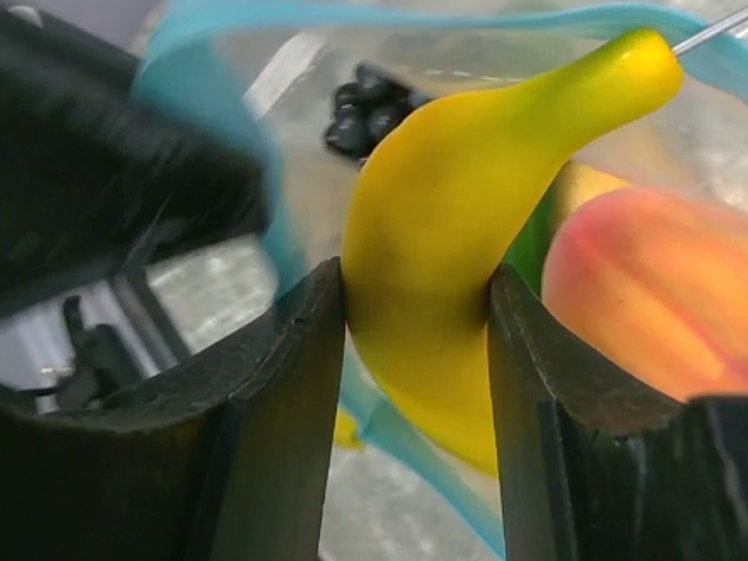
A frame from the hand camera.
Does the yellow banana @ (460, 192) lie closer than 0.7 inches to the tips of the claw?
No
